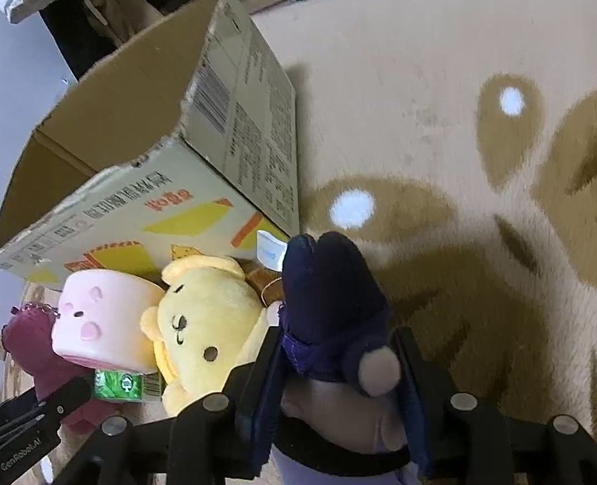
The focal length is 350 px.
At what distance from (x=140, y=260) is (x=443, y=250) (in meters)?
0.179

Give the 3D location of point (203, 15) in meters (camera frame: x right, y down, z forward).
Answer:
(-0.068, -0.151, 0.191)

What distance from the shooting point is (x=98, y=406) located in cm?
21.5

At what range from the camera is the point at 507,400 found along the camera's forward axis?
0.413 ft

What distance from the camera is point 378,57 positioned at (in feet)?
0.831

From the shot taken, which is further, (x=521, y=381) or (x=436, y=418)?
(x=521, y=381)

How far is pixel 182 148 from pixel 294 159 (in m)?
0.118

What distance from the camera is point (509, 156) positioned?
0.557 ft

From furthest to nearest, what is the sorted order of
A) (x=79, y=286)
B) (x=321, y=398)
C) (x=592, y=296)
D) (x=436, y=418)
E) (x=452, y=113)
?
(x=452, y=113), (x=79, y=286), (x=592, y=296), (x=321, y=398), (x=436, y=418)

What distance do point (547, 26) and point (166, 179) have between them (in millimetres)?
314

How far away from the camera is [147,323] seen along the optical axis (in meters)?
0.171

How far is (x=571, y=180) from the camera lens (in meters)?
0.147

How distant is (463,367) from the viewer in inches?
5.59

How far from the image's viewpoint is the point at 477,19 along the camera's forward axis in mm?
231

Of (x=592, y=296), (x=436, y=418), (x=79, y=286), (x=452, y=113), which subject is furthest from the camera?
(x=452, y=113)

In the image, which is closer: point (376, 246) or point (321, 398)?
point (321, 398)

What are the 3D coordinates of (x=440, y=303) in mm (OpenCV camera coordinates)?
(70, 30, 159)

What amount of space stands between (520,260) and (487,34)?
7.89 inches

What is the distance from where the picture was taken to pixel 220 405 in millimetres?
76

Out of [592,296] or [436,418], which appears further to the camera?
[592,296]

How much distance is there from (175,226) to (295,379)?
0.106 m

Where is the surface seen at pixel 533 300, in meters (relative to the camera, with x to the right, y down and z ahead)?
(0.112, 0.028, 0.138)

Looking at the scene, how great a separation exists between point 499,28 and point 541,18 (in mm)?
50
